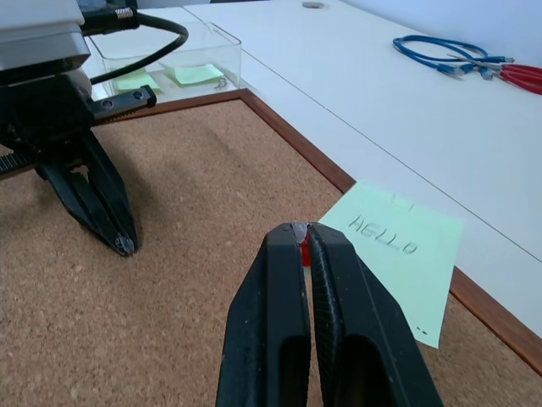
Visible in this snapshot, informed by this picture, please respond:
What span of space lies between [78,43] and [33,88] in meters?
0.044

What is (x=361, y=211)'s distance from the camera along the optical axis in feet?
0.782

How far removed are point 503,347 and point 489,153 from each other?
0.228 meters

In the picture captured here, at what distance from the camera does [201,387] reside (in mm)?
145

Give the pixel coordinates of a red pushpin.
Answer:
(303,250)

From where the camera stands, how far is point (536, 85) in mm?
462

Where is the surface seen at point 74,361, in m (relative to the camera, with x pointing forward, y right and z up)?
(0.149, -0.086, -0.072)

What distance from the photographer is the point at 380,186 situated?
276 mm

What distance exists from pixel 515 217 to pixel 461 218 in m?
0.047

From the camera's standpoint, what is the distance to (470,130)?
14.32 inches

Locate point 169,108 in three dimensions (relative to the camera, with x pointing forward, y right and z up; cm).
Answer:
(32.6, -9.4, 9.2)

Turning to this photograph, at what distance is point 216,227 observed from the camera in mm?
215

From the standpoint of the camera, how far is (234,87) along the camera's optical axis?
0.395 meters

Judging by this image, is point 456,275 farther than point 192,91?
No

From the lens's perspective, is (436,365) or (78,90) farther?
(78,90)

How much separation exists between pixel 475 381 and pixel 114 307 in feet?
0.587

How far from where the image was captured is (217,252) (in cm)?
20.1

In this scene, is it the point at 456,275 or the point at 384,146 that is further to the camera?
the point at 384,146
